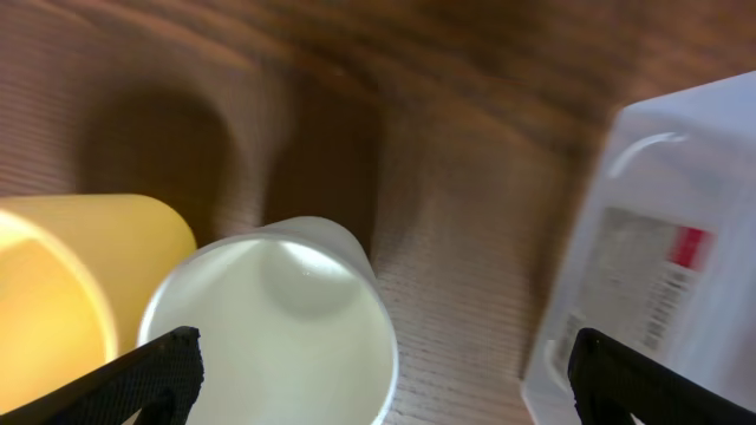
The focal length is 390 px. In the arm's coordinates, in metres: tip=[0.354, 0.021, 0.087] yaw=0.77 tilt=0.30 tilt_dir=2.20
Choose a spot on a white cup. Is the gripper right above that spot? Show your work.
White cup: pixel (272, 289)
Spot straight below the gripper: (375, 323)
Error right in the picture ≈ -0.049 m
Error up in the picture ≈ -0.022 m (measured in the arm's xy plane; from this camera angle, the point appears above the landing spot)
Picture right, in the arm's axes = (cos(yaw), sin(yaw)) = (cos(0.77), sin(0.77)) = (0.718, 0.696)
Picture up, in the arm's axes = (-sin(yaw), cos(yaw)) = (-0.696, 0.718)
Move = error right × picture right + error up × picture up = -0.049 × (0.718, 0.696) + (-0.022) × (-0.696, 0.718) = (-0.020, -0.050) m
Target = tip + move = (0.354, 0.021) + (-0.020, -0.050) = (0.334, -0.029) m
Distance to move = √((-0.020)² + (-0.050)²) = 0.054 m
Lined up (within 0.02 m)? 0.054 ≥ 0.02, so no
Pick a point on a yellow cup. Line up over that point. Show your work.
Yellow cup: pixel (92, 247)
Spot straight below the gripper: (375, 323)
Error right in the picture ≈ -0.085 m
Error up in the picture ≈ 0.018 m
Picture right, in the arm's axes = (cos(yaw), sin(yaw)) = (cos(0.77), sin(0.77)) = (0.718, 0.696)
Picture up, in the arm's axes = (-sin(yaw), cos(yaw)) = (-0.696, 0.718)
Move = error right × picture right + error up × picture up = -0.085 × (0.718, 0.696) + 0.018 × (-0.696, 0.718) = (-0.074, -0.046) m
Target = tip + move = (0.354, 0.021) + (-0.074, -0.046) = (0.280, -0.025) m
Distance to move = √((-0.074)² + (-0.046)²) = 0.087 m
Lined up before the move (within 0.02 m)? 0.087 ≥ 0.02, so no
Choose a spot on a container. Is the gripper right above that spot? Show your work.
Container: pixel (655, 285)
Spot straight below the gripper: (375, 323)
Error right in the picture ≈ 0.113 m
Error up in the picture ≈ -0.003 m
Picture right, in the arm's axes = (cos(yaw), sin(yaw)) = (cos(0.77), sin(0.77)) = (0.718, 0.696)
Picture up, in the arm's axes = (-sin(yaw), cos(yaw)) = (-0.696, 0.718)
Move = error right × picture right + error up × picture up = 0.113 × (0.718, 0.696) + (-0.003) × (-0.696, 0.718) = (0.083, 0.076) m
Target = tip + move = (0.354, 0.021) + (0.083, 0.076) = (0.437, 0.097) m
Distance to move = √(0.083² + 0.076²) = 0.113 m
Lined up (within 0.02 m)? 0.113 ≥ 0.02, so no
